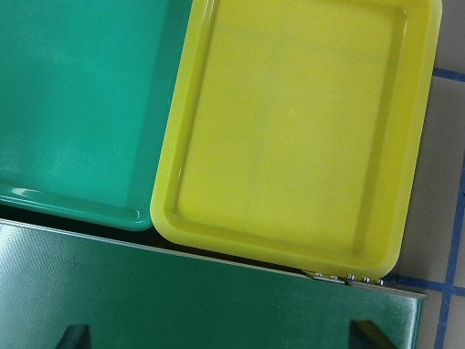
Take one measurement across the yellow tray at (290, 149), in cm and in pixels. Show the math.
Real size ~ 25.8 cm
Opposite edges: (176, 84), (419, 133)
Apparent size = sqrt((419 - 176)**2 + (133 - 84)**2) = 248 px
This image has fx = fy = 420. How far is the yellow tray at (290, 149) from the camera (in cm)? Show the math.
Distance from the camera = focal length * real size / apparent size = 420 * 25.8 / 248 = 43.7 cm
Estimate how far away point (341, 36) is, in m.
0.473
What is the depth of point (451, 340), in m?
0.466
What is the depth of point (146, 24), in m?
0.468
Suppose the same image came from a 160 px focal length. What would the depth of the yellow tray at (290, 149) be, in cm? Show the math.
Distance from the camera = focal length * real size / apparent size = 160 * 25.8 / 248 = 16.6 cm
